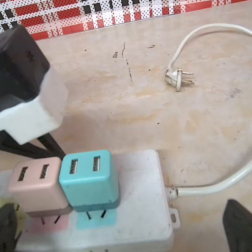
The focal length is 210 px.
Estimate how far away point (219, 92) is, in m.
0.297
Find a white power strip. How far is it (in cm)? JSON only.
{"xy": [140, 206], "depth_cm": 17.5}
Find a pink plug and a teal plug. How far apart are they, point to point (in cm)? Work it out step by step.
Pink plug: pixel (38, 185), depth ≈ 15.8 cm
Teal plug: pixel (89, 179), depth ≈ 15.3 cm
Offset in the image plane ≈ 4.0 cm
Depth offset = 15.8 − 15.3 = 0.5 cm
Distance = √(offset in the image plane² + depth offset²) = √(4.0² + 0.5²) = 4.0 cm
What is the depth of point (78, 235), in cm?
17.0
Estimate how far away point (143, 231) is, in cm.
16.2
